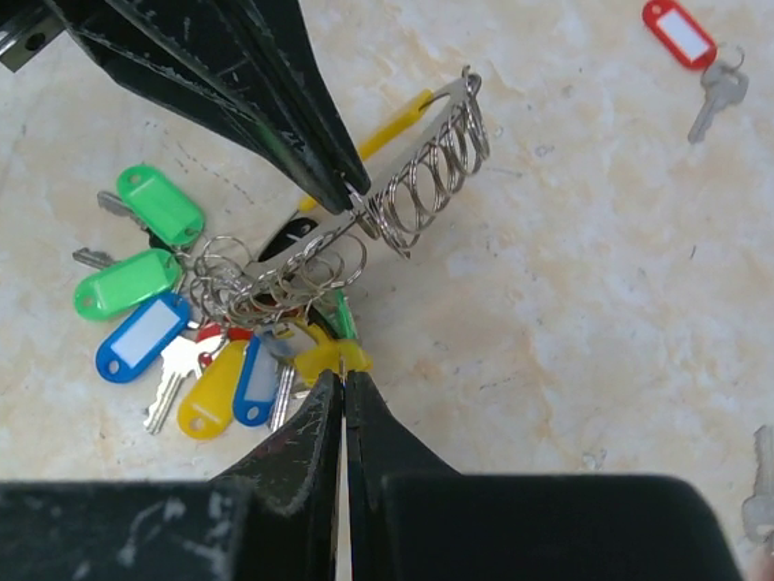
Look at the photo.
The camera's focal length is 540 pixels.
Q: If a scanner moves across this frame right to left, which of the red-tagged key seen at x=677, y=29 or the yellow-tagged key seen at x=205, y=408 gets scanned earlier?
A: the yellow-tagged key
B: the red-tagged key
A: B
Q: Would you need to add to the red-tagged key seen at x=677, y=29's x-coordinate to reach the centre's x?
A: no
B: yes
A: A
